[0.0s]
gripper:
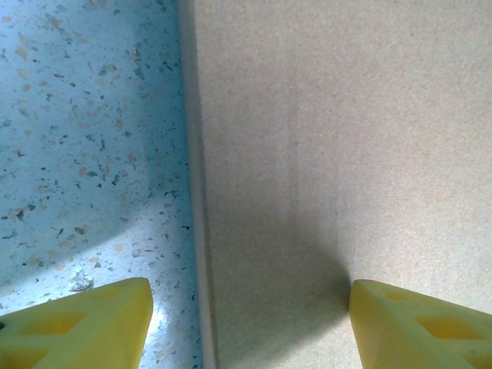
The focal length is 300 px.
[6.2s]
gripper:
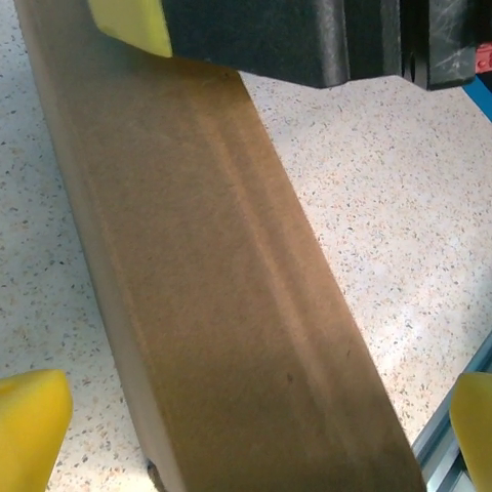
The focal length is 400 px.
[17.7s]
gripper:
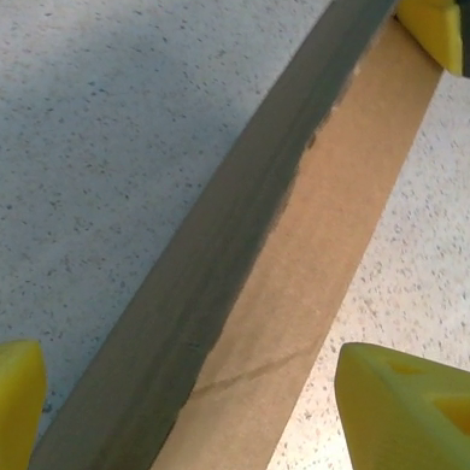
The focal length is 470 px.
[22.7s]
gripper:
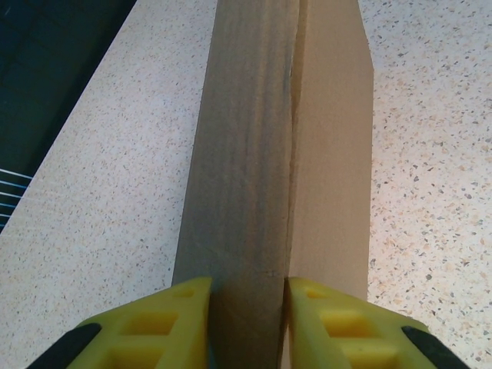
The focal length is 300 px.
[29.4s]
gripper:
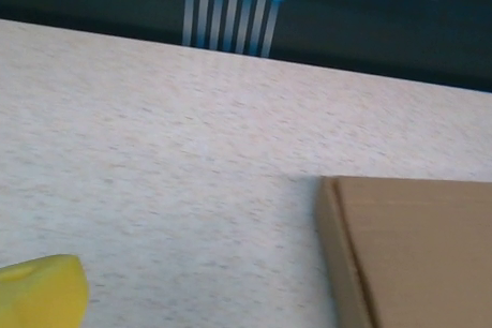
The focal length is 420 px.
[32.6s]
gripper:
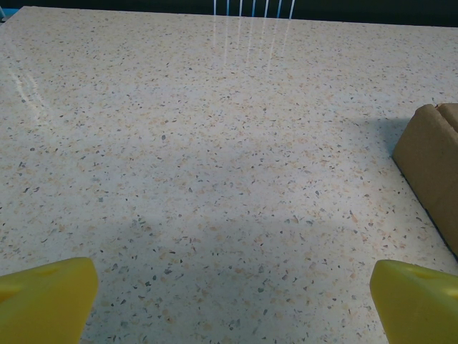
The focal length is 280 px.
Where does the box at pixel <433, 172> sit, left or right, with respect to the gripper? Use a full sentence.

Aligning the TCP with the box at pixel <433, 172> requires a shift to the right.

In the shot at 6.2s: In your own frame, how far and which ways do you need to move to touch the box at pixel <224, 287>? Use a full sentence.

Relative to the gripper's fingertips, the box at pixel <224, 287> is positioned 1.0 centimeters left, 1.4 centimeters up and 2.2 centimeters forward.

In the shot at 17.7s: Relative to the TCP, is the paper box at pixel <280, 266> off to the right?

yes

